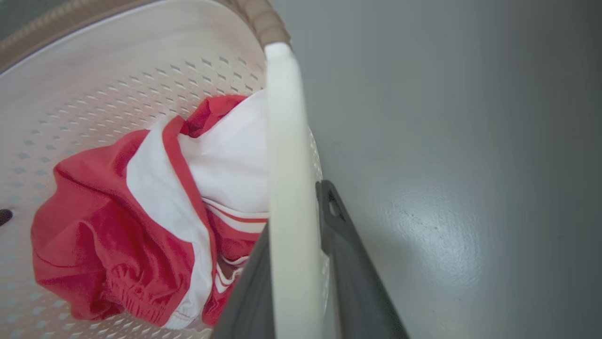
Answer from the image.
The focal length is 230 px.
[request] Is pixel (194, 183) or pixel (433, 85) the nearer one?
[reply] pixel (194, 183)
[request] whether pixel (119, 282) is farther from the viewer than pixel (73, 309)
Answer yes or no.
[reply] no
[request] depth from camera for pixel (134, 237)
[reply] 0.189 m
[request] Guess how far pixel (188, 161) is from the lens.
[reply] 0.178 m
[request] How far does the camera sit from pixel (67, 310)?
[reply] 0.199 m
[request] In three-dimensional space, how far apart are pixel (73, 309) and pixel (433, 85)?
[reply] 0.391 m
